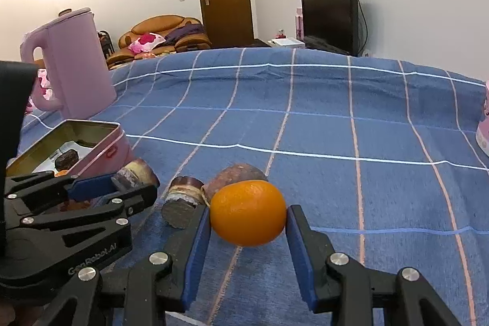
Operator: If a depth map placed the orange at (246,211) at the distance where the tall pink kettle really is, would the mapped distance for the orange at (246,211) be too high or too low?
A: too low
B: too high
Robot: B
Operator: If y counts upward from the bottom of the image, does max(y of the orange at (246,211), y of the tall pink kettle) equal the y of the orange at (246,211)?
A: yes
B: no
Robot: B
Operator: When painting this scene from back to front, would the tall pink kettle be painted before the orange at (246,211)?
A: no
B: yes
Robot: B
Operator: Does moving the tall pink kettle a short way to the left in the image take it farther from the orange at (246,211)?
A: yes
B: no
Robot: A
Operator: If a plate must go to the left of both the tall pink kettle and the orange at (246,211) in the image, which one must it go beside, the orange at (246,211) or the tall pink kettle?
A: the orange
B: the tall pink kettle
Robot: B
